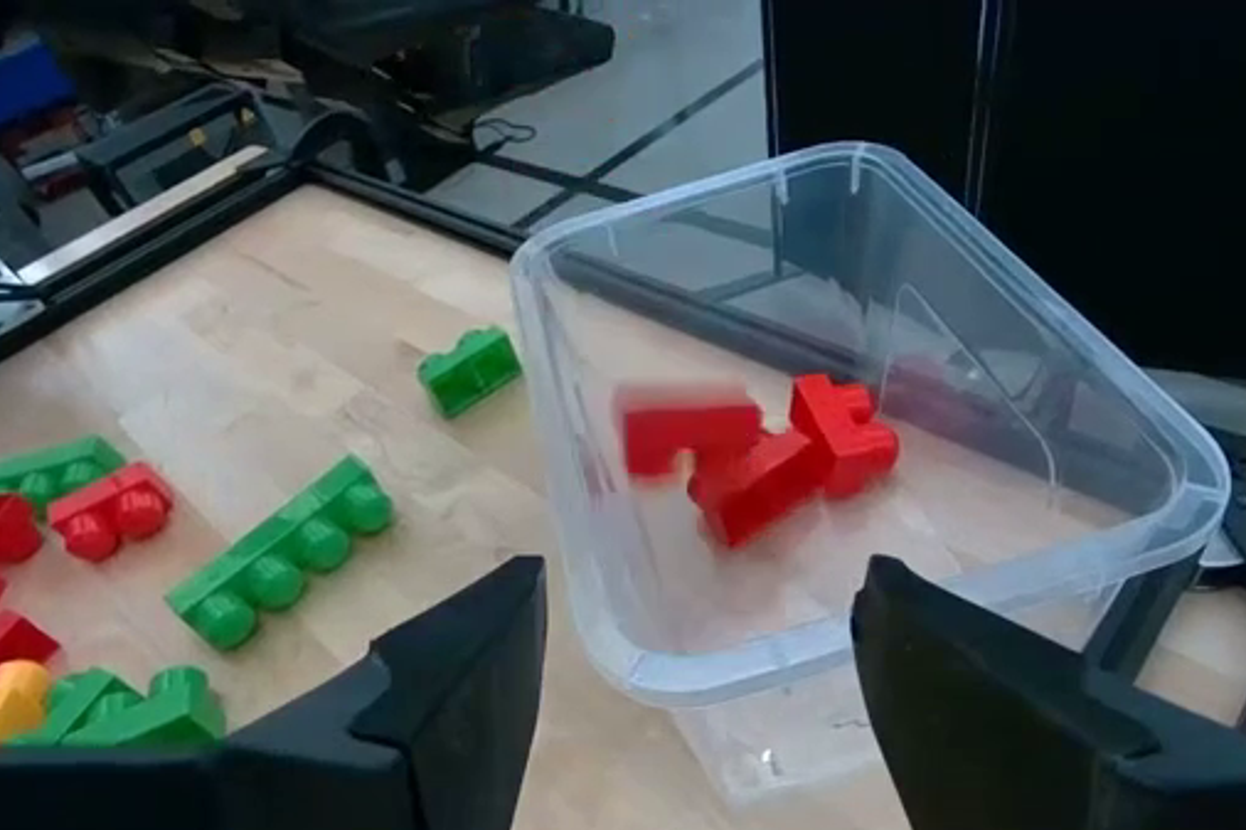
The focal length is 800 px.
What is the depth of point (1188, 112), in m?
1.135
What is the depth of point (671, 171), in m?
2.529
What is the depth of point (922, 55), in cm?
132.7
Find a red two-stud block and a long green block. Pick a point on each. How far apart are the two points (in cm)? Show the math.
Red two-stud block: pixel (116, 508), depth ≈ 49.5 cm
Long green block: pixel (50, 471), depth ≈ 53.8 cm
Gap across the image ≈ 7.7 cm
Depth gap = 53.8 - 49.5 = 4.3 cm
Straight-line distance = sqrt(gap across the image^2 + depth gap^2) = sqrt(7.7^2 + 4.3^2) = 8.8 cm
